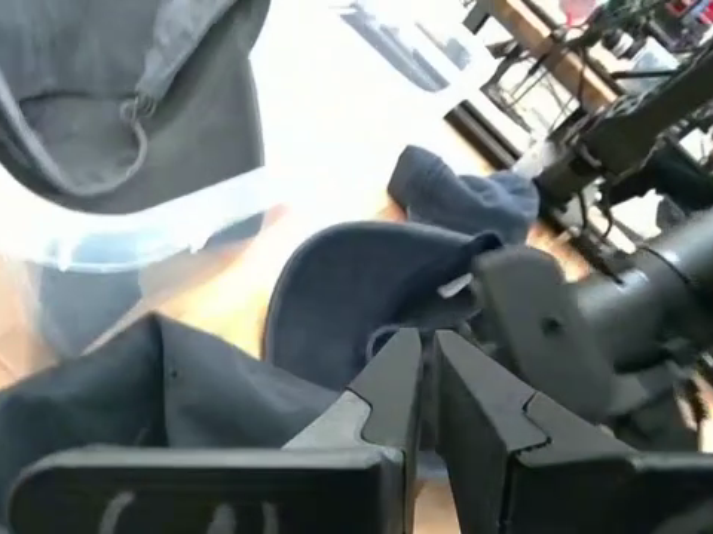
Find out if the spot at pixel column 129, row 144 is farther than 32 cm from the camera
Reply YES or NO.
NO.
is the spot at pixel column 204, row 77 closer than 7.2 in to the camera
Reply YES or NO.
NO.
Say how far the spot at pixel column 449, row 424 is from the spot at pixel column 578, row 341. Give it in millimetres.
77 mm or so.
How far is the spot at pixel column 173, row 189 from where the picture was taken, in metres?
Around 0.265 m.
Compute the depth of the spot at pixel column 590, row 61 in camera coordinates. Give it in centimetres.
Roughly 147.0 cm from the viewpoint.
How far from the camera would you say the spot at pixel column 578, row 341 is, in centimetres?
I'd estimate 14.6 cm.
